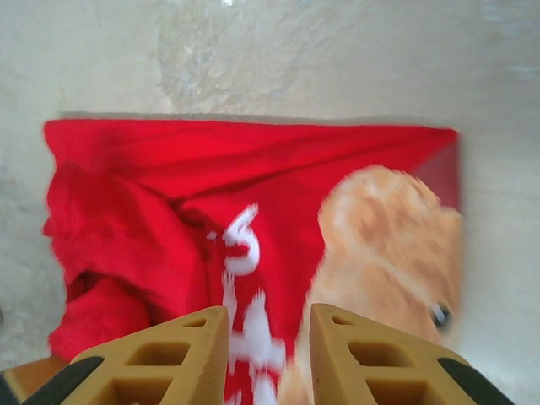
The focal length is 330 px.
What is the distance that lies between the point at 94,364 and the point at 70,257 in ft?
0.650

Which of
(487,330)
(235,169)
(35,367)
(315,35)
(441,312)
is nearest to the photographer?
(441,312)

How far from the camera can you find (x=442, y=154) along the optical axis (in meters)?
0.149

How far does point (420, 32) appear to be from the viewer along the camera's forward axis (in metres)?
0.151

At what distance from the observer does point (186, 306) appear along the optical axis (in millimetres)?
185

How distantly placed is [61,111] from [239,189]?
0.687 ft

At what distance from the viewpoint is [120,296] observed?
215mm

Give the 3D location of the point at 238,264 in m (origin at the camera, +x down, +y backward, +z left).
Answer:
(0.035, -0.181, 0.016)

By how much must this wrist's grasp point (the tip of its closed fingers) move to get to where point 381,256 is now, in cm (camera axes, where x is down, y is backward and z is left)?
(-1.1, -4.3, -4.6)

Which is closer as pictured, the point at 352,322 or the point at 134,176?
the point at 352,322

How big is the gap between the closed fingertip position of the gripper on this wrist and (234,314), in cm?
9.0

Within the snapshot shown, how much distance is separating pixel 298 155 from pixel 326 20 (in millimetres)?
71

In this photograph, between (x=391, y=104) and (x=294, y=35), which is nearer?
(x=391, y=104)

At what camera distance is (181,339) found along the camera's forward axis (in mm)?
72

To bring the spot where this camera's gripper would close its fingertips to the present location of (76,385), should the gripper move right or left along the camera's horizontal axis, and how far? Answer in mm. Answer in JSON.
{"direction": "left", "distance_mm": 33}

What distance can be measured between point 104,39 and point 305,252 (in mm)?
229

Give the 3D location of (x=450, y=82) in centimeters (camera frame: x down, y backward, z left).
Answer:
(-5.3, -14.7, -8.2)

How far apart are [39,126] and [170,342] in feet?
1.085

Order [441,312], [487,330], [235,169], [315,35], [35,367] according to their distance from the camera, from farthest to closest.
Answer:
[35,367], [235,169], [315,35], [487,330], [441,312]

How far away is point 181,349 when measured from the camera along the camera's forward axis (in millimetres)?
71

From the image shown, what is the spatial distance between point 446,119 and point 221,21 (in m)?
0.142

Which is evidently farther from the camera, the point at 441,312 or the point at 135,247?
the point at 135,247

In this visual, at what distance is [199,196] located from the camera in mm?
205

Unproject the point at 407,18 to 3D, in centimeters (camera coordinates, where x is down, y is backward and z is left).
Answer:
(-8.5, -15.3, -6.5)

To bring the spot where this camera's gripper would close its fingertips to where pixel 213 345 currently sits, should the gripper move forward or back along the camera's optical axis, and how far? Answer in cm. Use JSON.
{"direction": "back", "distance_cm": 2.4}

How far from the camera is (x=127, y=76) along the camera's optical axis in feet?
0.815

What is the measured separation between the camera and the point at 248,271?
0.177 meters
